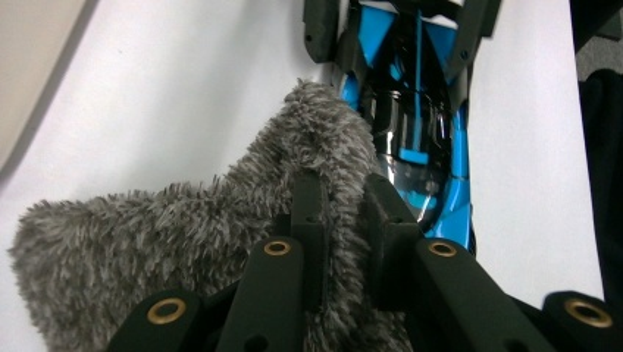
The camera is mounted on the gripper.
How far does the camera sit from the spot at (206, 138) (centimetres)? Close to 15.7 cm.
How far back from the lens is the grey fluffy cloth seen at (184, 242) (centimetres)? Estimated at 9.9 cm.
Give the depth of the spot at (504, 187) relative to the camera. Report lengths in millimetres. About 164 mm from the camera.
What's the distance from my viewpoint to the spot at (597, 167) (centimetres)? About 23.8 cm from the camera.
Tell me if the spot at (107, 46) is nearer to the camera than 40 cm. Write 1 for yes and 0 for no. 1
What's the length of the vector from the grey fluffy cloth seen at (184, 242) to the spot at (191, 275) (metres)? That's roughly 0.010 m.
